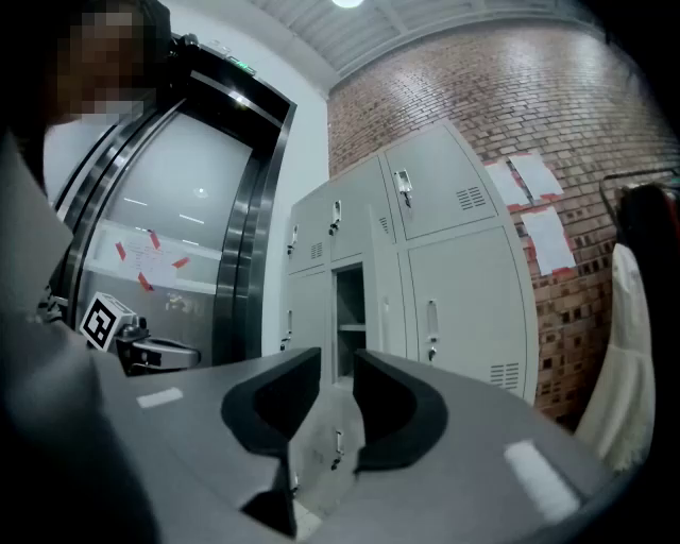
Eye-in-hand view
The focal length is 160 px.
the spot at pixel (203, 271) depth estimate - 68.0 cm
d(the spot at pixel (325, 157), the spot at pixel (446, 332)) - 177.3 cm
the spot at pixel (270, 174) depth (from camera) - 85.6 cm
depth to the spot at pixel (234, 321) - 71.0 cm
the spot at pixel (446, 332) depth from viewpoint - 32.4 cm
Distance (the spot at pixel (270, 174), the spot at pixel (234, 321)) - 86.7 cm
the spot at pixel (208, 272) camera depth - 70.1 cm
